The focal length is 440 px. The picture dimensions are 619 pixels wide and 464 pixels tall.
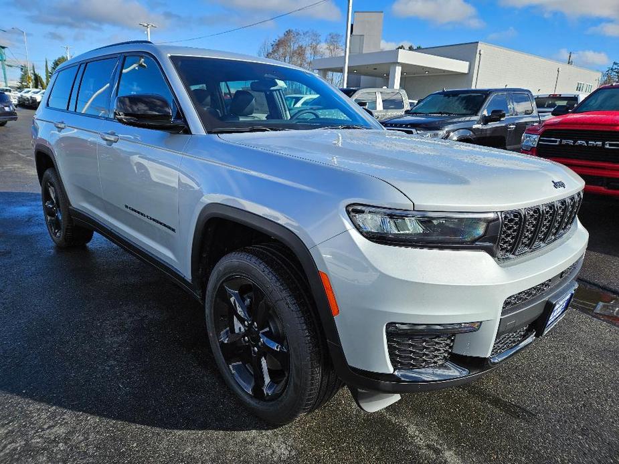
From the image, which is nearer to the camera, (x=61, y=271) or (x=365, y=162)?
(x=365, y=162)

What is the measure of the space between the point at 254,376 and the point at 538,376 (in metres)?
1.69

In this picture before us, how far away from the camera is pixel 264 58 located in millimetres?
3439

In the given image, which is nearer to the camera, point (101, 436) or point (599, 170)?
point (101, 436)

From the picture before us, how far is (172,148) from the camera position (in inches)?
98.6

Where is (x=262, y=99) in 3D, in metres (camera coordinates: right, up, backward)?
(-0.31, 0.88, -2.93)

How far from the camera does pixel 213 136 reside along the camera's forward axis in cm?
237

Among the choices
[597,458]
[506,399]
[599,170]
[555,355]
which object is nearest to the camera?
[597,458]

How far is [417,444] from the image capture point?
6.70ft

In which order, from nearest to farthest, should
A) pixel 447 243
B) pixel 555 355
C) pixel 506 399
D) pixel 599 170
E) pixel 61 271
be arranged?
pixel 447 243
pixel 506 399
pixel 555 355
pixel 61 271
pixel 599 170

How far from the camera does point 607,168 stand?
16.5 feet

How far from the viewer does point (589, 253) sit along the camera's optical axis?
4840 millimetres

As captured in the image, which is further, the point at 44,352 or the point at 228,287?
the point at 44,352

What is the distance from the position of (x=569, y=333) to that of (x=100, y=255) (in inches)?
166

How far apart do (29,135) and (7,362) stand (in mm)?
17538

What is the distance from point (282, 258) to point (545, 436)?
153 cm

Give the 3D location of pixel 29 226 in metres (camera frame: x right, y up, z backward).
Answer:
(-3.46, 0.07, -5.45)

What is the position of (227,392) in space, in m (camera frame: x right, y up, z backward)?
(-0.44, -0.87, -2.39)

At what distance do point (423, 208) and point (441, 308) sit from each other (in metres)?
0.37

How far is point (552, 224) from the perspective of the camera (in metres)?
2.03

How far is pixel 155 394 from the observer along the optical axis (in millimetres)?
2330

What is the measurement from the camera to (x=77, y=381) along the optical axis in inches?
95.2

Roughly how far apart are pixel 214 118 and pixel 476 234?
5.26 feet
